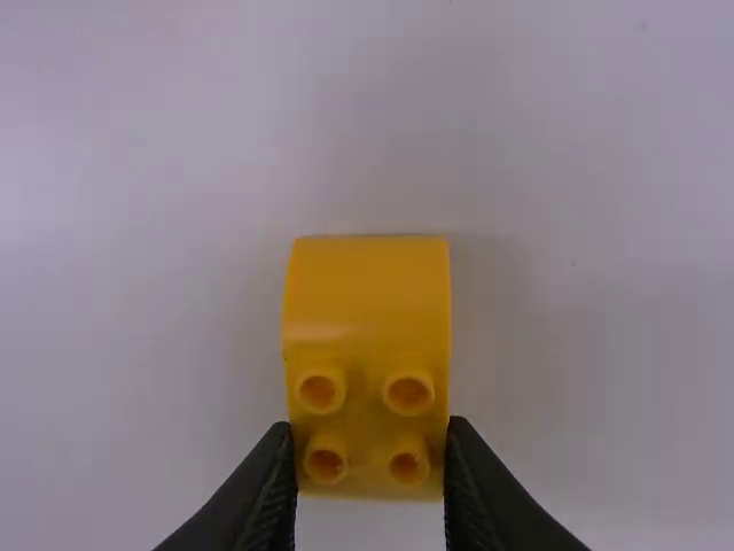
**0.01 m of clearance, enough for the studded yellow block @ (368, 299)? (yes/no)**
no

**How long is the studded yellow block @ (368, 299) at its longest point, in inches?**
2.1 in

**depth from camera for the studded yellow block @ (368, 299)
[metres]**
0.082 m

